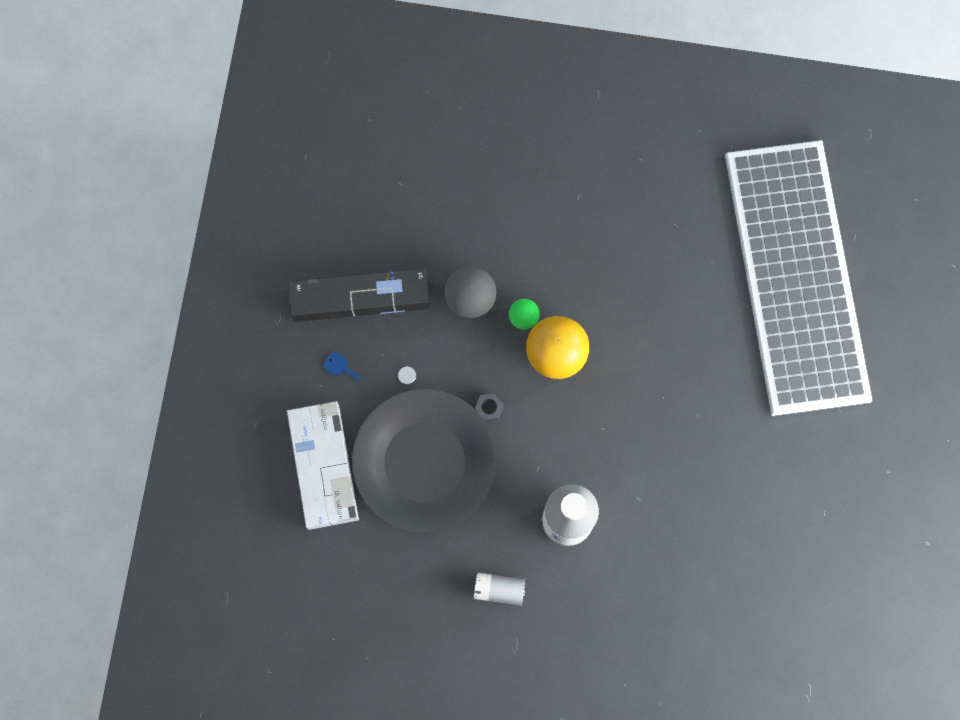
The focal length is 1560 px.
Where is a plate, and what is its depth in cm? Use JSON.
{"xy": [424, 460], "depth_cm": 200.6}
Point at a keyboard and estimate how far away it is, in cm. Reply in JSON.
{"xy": [797, 278], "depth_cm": 204.2}
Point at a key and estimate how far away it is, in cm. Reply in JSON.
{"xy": [338, 365], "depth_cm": 203.4}
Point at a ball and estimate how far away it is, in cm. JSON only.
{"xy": [524, 314], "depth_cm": 201.0}
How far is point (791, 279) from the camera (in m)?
2.041
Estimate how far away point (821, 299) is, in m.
2.039
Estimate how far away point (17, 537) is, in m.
2.618
